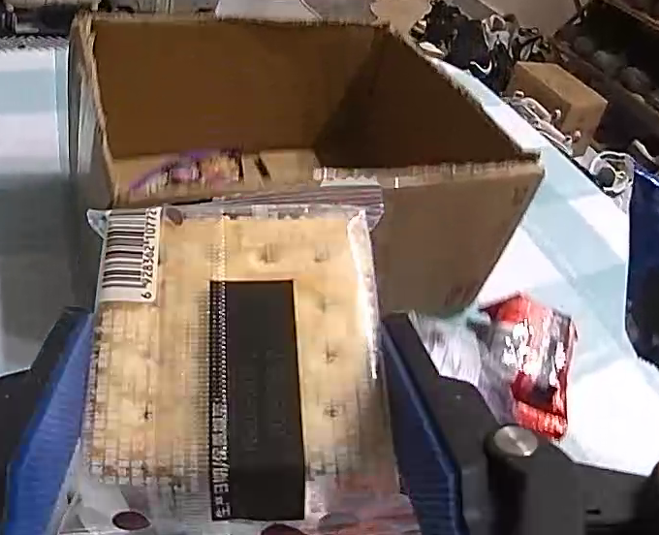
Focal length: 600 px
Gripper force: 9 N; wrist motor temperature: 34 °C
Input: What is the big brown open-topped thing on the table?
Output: A cardboard box.
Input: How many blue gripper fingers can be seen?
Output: Two blue gripper fingers can be seen.
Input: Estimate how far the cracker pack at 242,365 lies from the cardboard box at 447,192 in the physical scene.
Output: About 17.0 centimetres
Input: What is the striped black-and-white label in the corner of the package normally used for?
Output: It is a barcode, which is scanned to identify a product at a checkout.
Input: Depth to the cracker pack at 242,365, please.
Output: About 11.7 centimetres
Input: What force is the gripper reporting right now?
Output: The gripper is reporting a force of 9 N.
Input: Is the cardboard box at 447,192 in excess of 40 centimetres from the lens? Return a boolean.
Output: False
